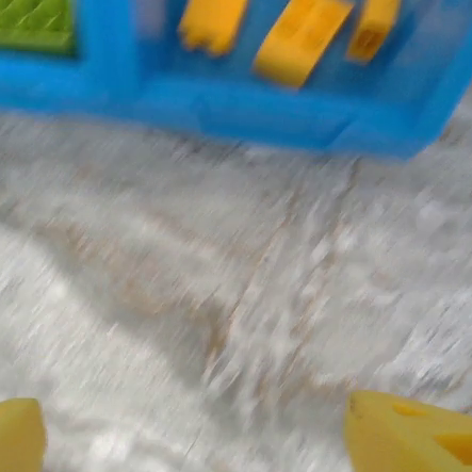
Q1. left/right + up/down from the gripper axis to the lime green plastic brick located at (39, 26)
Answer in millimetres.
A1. Left: 83 mm, up: 90 mm.

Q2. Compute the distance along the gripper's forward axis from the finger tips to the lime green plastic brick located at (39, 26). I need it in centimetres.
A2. 19.3 cm.

